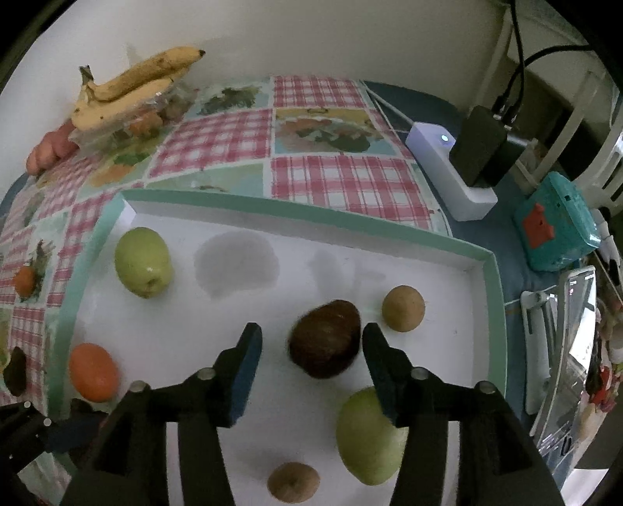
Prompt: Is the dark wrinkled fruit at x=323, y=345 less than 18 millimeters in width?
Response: No

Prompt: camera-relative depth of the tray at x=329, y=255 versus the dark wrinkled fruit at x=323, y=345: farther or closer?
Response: Farther

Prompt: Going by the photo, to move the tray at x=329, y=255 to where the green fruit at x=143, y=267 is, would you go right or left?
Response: Left

